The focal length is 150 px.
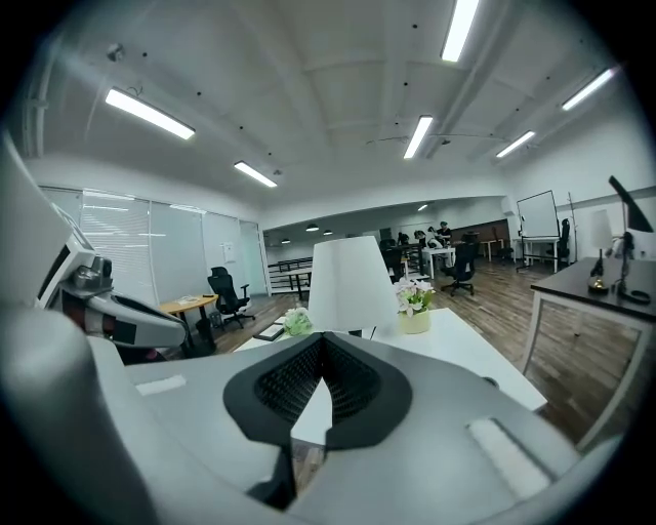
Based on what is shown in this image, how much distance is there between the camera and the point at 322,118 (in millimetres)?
2338

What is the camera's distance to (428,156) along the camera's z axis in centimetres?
305.4

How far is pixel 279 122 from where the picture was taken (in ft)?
7.570

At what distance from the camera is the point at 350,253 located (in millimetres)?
285

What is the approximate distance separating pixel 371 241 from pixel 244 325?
3.038 meters

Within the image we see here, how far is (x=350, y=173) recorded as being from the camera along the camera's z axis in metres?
3.789

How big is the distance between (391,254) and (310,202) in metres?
2.687

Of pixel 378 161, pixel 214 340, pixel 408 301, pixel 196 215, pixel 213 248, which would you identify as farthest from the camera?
pixel 378 161

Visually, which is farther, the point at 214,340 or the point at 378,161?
the point at 378,161

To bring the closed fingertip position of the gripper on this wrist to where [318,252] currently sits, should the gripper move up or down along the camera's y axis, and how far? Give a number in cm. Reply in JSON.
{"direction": "up", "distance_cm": 6.8}

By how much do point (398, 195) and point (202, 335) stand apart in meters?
5.177

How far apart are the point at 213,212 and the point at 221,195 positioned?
55.1 cm

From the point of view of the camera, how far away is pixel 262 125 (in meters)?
2.285

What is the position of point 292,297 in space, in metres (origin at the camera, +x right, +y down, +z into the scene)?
(-0.957, 1.043, 4.130)

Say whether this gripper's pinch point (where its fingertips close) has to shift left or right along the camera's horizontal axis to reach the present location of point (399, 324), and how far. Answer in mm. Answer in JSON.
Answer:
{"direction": "right", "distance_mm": 301}

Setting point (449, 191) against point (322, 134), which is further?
point (449, 191)

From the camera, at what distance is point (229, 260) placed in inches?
129.39

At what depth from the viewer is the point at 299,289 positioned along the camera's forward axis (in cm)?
396.3

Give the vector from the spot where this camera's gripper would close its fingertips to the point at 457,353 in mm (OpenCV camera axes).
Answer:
(379, 214, 217)

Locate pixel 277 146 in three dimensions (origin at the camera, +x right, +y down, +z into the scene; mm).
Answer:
(-1155, -2625, 3003)

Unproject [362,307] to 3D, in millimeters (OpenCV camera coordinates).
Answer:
(63, 85, 268)

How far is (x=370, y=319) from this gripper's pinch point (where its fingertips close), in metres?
0.189

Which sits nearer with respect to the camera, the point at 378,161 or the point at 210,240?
the point at 210,240

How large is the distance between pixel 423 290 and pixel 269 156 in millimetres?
4295

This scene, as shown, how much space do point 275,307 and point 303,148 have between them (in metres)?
3.883

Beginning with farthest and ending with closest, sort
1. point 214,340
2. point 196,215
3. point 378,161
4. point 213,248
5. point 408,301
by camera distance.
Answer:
1. point 378,161
2. point 213,248
3. point 196,215
4. point 214,340
5. point 408,301

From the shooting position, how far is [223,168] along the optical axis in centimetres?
301.2
